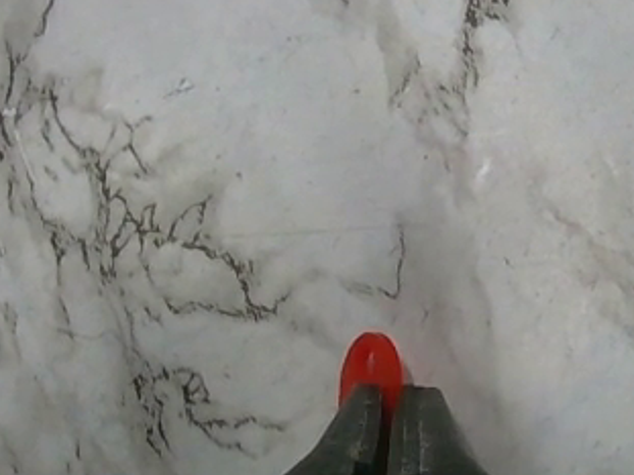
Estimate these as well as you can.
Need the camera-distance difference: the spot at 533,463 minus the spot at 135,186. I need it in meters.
Roughly -0.038 metres
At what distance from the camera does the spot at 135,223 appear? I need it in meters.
Roughly 0.185 metres
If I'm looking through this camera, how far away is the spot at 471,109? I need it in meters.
Roughly 0.168 metres
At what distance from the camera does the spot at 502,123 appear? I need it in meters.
Roughly 0.166 metres
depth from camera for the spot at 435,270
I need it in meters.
Roughly 0.163 metres
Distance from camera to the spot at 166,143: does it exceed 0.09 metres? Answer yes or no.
Yes
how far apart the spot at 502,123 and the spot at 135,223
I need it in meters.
Roughly 0.083 metres
